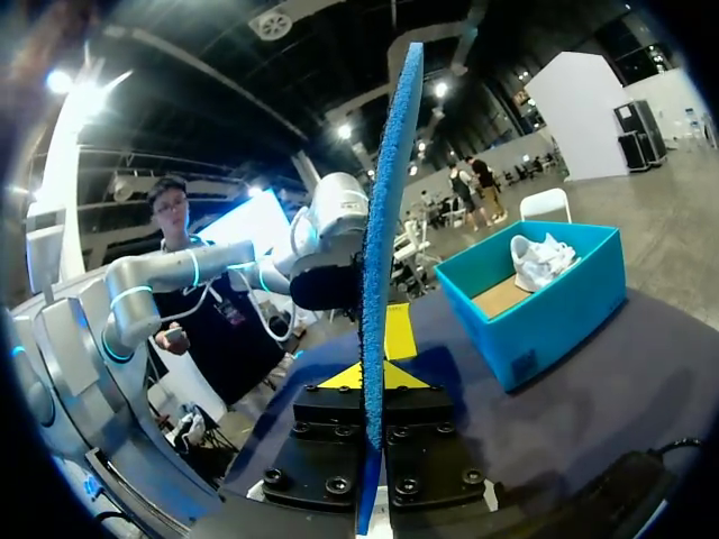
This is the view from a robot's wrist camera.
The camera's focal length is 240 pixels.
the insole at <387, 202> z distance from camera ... 6 centimetres
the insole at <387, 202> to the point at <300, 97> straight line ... 611 centimetres
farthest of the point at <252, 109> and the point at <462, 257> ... The point at <252, 109>
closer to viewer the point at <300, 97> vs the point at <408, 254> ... The point at <408, 254>
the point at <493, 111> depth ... 512 centimetres
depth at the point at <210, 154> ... 425 centimetres
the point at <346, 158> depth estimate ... 639 centimetres
